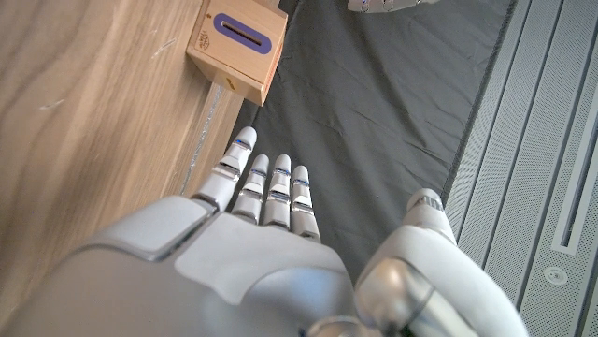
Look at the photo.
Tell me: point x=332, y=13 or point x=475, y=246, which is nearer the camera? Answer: point x=332, y=13
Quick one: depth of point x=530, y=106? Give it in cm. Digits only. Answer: 142.2
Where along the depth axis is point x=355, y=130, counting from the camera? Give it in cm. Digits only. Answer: 74.2
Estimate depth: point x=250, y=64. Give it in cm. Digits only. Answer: 24.3
